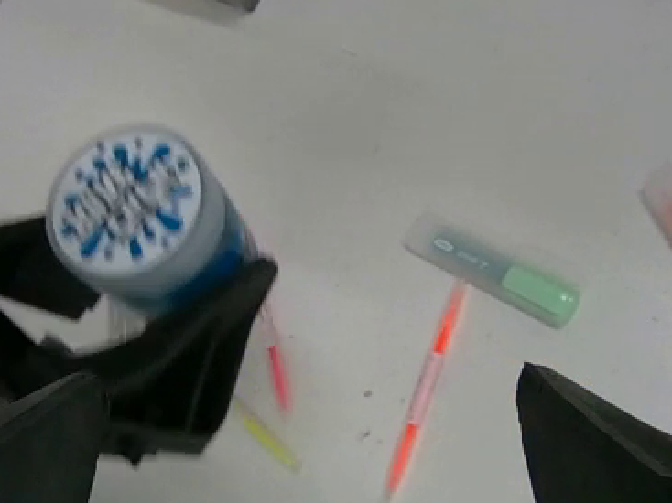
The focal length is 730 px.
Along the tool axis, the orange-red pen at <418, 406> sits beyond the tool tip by 6.4 inches.
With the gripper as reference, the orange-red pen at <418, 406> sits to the right.
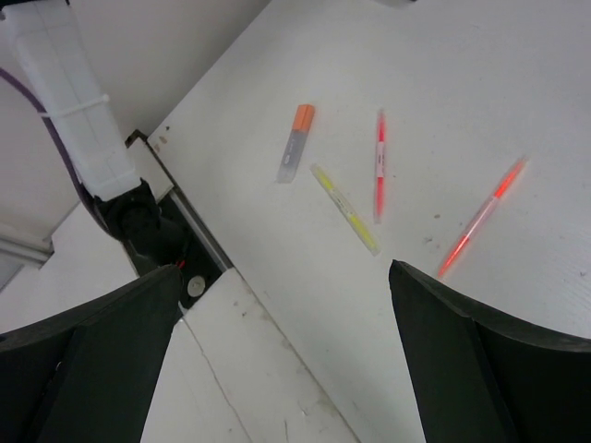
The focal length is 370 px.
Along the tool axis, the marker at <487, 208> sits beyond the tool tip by 6.1 inches.
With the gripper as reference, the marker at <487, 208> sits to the right.
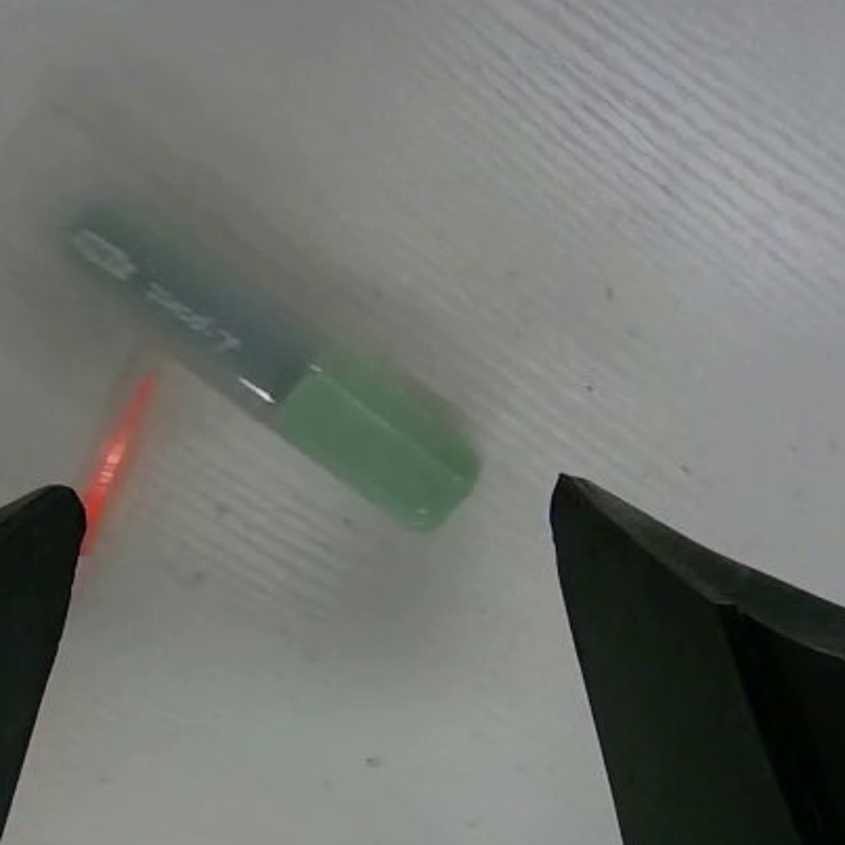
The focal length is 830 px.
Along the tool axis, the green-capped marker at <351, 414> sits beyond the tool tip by 1.1 inches.
